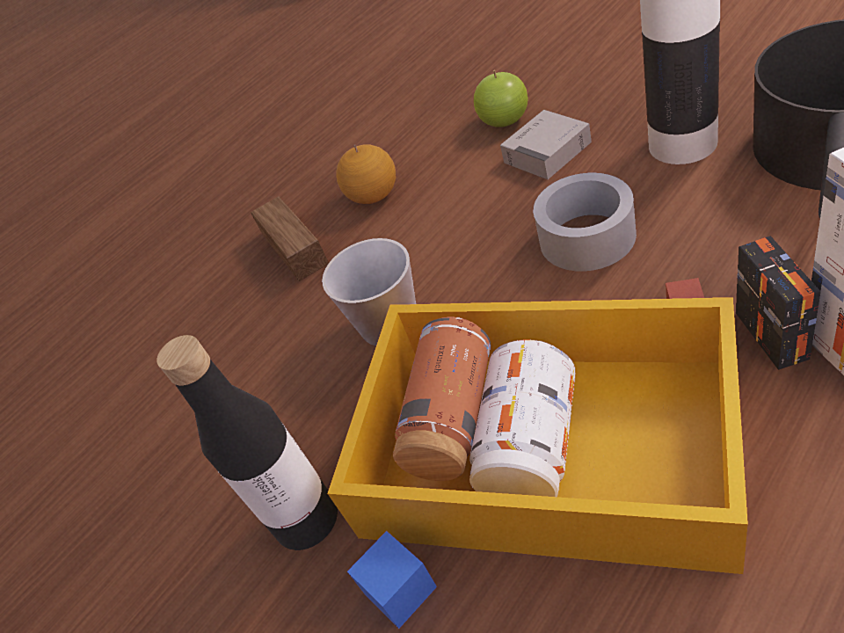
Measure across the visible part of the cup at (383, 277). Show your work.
True span ~ 9.0 cm
Edges: (342, 312), (408, 257)
Span in the image = sqrt((408 - 342)**2 + (312 - 257)**2) = 86 px
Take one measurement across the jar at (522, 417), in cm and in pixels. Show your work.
True span ~ 7.2 cm
Edges: (479, 413), (569, 423)
Span in the image = sqrt((569 - 479)**2 + (423 - 413)**2) = 91 px
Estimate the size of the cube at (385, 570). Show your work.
True span ~ 5.7 cm
Edges: (367, 552), (419, 604)
Span in the image = sqrt((419 - 367)**2 + (604 - 552)**2) = 74 px
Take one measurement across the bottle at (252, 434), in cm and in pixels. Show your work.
True span ~ 5.8 cm
Edges: (214, 467), (276, 415)
Span in the image = sqrt((276 - 214)**2 + (467 - 415)**2) = 81 px
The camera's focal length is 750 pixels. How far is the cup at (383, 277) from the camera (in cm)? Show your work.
Distance = focal length * true span / span in the image = 750 * 9.0 / 86 = 78.5 cm
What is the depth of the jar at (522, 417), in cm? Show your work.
Distance = focal length * true span / span in the image = 750 * 7.2 / 91 = 59.3 cm
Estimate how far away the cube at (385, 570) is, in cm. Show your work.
Distance = focal length * true span / span in the image = 750 * 5.7 / 74 = 57.8 cm
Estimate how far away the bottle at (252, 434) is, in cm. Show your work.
Distance = focal length * true span / span in the image = 750 * 5.8 / 81 = 53.7 cm
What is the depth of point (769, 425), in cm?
60.3
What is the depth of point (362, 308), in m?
0.720
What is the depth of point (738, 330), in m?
0.675
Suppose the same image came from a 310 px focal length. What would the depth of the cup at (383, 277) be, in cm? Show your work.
Distance = focal length * true span / span in the image = 310 * 9.0 / 86 = 32.4 cm
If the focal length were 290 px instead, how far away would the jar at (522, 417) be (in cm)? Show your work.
Distance = focal length * true span / span in the image = 290 * 7.2 / 91 = 22.9 cm
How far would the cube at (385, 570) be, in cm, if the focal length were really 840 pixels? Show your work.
Distance = focal length * true span / span in the image = 840 * 5.7 / 74 = 64.7 cm
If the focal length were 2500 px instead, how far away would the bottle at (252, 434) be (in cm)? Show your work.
Distance = focal length * true span / span in the image = 2500 * 5.8 / 81 = 179.0 cm
